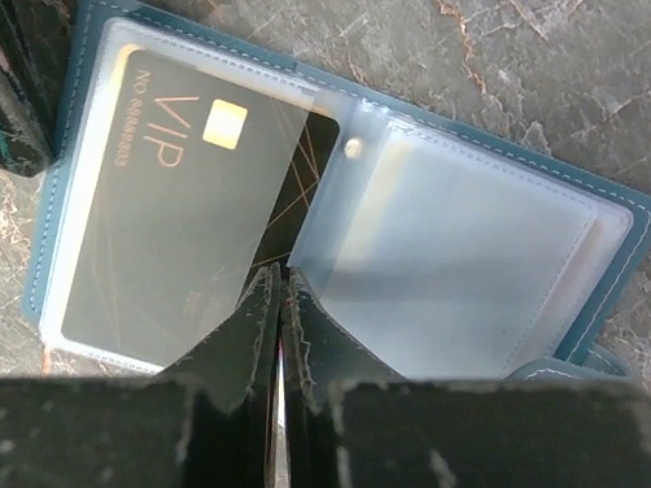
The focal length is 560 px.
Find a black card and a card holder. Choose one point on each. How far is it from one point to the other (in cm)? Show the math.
Black card: at (218, 151), depth: about 14.5 cm
Card holder: at (470, 245), depth: about 14.4 cm
Offset across the image: about 6.9 cm
Depth offset = 14.5 - 14.4 = 0.1 cm
Straight-line distance = sqrt(offset across the image^2 + depth offset^2) = sqrt(6.9^2 + 0.1^2) = 6.9 cm
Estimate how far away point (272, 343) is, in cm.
9.6
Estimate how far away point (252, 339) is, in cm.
9.3
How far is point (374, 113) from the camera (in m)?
0.142
